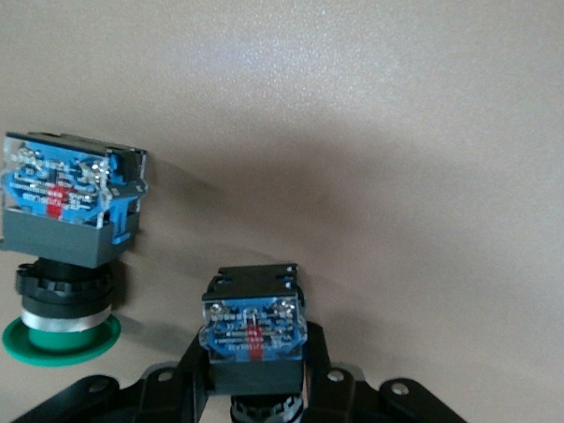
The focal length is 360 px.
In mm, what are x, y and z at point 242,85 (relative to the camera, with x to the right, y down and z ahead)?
(-14, -44, 129)

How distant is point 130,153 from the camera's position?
12.5cm

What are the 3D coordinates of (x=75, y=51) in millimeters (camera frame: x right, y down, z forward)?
(-73, -57, 128)

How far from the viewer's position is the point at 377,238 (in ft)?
0.460

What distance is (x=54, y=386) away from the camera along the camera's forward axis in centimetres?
16.8

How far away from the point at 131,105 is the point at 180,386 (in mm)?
98

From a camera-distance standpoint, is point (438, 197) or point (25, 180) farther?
point (438, 197)

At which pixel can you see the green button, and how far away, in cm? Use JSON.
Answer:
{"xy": [65, 244], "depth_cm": 11.6}

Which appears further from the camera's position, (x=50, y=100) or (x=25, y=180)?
(x=50, y=100)

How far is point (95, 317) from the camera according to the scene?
12.9 cm

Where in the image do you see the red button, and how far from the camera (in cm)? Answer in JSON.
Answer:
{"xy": [254, 332], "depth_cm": 12.4}

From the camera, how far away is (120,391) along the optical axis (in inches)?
4.38

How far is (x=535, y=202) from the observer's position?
133mm

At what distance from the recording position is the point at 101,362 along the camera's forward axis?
16.2 cm

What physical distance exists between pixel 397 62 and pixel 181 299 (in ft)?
0.405

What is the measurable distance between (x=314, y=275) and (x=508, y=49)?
0.106 m

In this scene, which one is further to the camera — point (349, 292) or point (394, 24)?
point (349, 292)

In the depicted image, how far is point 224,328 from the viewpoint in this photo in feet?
0.406

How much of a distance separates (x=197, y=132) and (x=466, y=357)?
144mm
